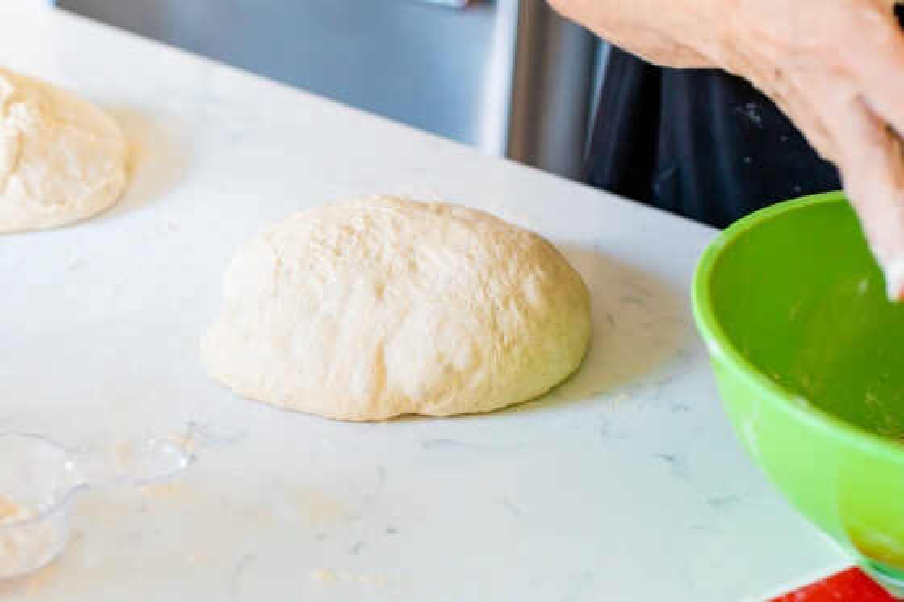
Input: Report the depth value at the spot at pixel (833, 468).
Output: 69.0 cm.
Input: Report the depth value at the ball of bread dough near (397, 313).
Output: 85.8 cm.
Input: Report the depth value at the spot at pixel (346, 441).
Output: 83.4 cm.
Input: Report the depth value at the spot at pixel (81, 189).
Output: 102.4 cm.
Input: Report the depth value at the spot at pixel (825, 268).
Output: 85.1 cm.
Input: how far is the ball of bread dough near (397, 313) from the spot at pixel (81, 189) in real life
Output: 29.0 cm.
